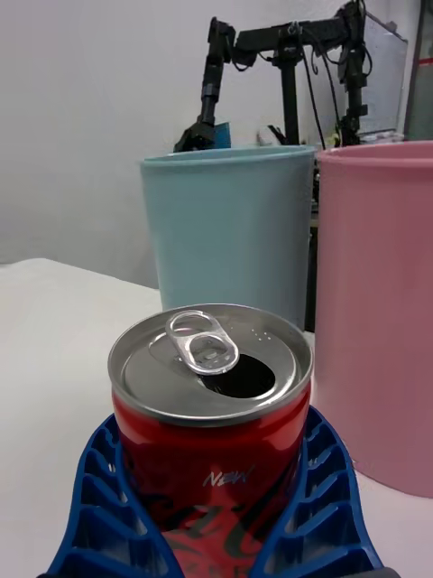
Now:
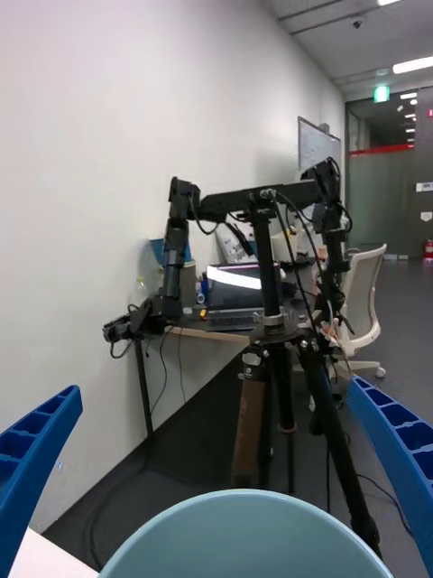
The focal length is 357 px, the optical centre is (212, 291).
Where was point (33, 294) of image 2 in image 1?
[91, 169]
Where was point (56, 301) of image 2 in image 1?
[109, 178]
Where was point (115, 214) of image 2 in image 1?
[161, 102]
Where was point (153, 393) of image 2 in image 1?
hidden
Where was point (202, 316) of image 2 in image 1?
hidden
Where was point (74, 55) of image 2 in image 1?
out of view
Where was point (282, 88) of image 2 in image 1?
out of view
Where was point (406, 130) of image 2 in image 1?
out of view
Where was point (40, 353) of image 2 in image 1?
[97, 223]
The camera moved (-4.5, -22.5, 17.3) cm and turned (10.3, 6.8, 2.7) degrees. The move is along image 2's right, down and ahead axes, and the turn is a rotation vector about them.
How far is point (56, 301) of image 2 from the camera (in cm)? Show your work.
Same point in image 1: (109, 178)
Lens distortion: small
Corrected for the turn = (109, 178) rotated by (-10.3, -6.8, -2.7) degrees = (62, 248)
Parallax in y = 248 - 301 = -53 px
Pixels from centre = 248 - 291 = -43 px
Depth = (focal length · move down - pixels from centre · move ahead) / parallax = (357 · (-22.5) - (-43) · 17.3) / (-53) = (-8032.5 - (-743.9)) / (-53) = -7288.6 / (-53) = 137.5 cm
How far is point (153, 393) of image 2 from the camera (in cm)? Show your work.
Same point in image 1: hidden, so can't triangulate
Estimated depth ≈ 188.2 cm
